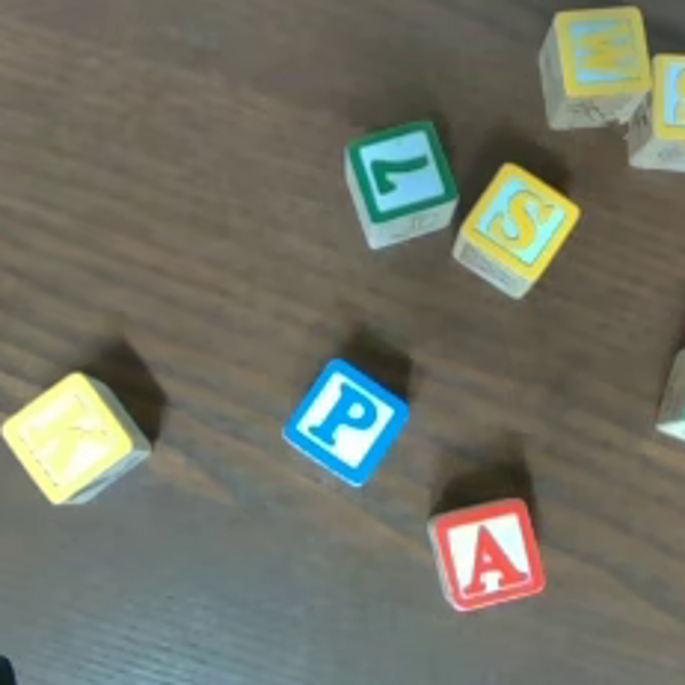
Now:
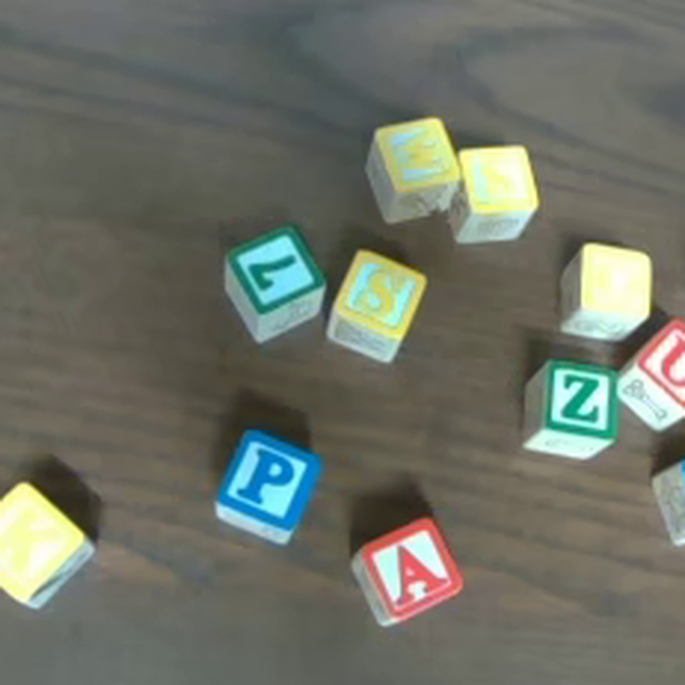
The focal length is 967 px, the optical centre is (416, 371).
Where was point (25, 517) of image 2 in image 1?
[75, 409]
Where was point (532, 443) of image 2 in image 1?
[667, 427]
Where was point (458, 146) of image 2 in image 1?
[655, 49]
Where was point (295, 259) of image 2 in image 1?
[427, 162]
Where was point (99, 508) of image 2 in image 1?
[163, 406]
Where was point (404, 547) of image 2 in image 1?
[487, 528]
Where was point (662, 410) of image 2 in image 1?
out of view
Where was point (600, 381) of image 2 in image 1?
out of view
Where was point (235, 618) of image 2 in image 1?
[288, 557]
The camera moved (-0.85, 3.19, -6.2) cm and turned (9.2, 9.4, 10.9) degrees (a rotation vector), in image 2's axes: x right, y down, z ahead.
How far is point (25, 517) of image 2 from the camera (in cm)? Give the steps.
Same point in image 1: (75, 409)
Lens distortion: small
Without the rotation = (75, 409) rotated by (-9.2, -9.4, -10.9) degrees = (-97, 663)
Disparity in y = 663 - 517 = 146 px
Pixels from centre = 663 - 371 = 292 px
Depth = (focal length × move down - pixels from centre × move ahead) / disparity = (967 × 3.19 - 292 × (-6.2)) / 146 = (3084.73 - (-1810.4)) / 146 = 4895.13 / 146 = 33.5 cm
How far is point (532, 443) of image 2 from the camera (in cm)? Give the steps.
Same point in image 1: (667, 427)
Lens distortion: small
Without the rotation = (667, 427) rotated by (-9.2, -9.4, -10.9) degrees = (527, 547)
Disparity in y = 547 - 443 = 104 px
Pixels from centre = 547 - 371 = 176 px
Depth = (focal length × move down - pixels from centre × move ahead) / disparity = (967 × 3.19 - 176 × (-6.2)) / 104 = (3084.73 - (-1091.2)) / 104 = 4175.93 / 104 = 40.2 cm
